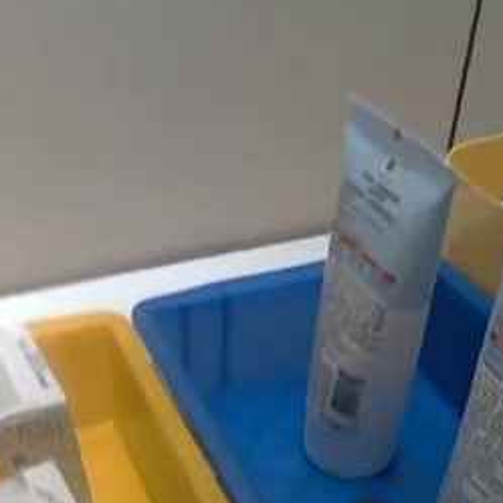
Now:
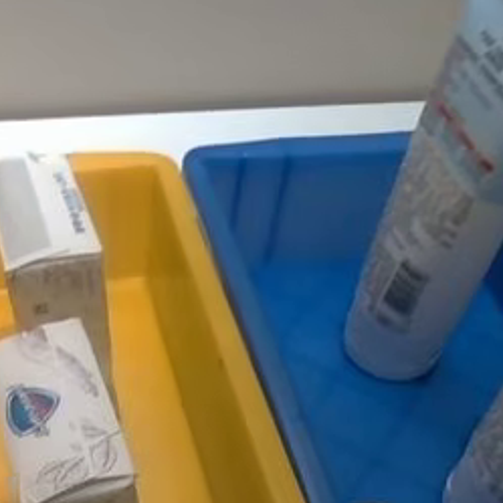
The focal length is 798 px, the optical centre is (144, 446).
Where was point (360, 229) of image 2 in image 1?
[302, 349]
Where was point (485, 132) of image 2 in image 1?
[383, 251]
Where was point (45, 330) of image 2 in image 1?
[24, 475]
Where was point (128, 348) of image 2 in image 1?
[107, 486]
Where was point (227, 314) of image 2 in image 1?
[189, 439]
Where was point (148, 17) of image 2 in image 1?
[84, 198]
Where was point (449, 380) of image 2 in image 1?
[408, 471]
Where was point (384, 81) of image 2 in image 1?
[302, 220]
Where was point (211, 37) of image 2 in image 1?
[141, 206]
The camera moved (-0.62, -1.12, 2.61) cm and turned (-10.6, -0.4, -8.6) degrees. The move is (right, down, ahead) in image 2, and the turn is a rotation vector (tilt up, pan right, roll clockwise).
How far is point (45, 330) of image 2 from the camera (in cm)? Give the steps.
Same point in image 1: (24, 475)
Lens distortion: small
Without the rotation = (24, 475) rotated by (10.6, 0.4, 8.6) degrees = (36, 309)
Shift in y = 309 − 330 = -21 px
Pixels from centre = 309 − 446 = -137 px
Depth = (focal length × move down − pixels from centre × move ahead) ÷ shift = (798 × (-1.12) − (-137) × 2.61) ÷ (-21) = (-893.76 − (-357.57)) ÷ (-21) = -536.19 ÷ (-21) = 25.5 cm
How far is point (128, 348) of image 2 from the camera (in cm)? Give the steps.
Same point in image 1: (107, 486)
Lens distortion: small
Without the rotation = (107, 486) rotated by (10.6, 0.4, 8.6) degrees = (118, 333)
Shift in y = 333 − 348 = -15 px
Pixels from centre = 333 − 446 = -113 px
Depth = (focal length × move down − pixels from centre × move ahead) ÷ shift = (798 × (-1.12) − (-113) × 2.61) ÷ (-15) = (-893.76 − (-294.93)) ÷ (-15) = -598.83 ÷ (-15) = 39.9 cm
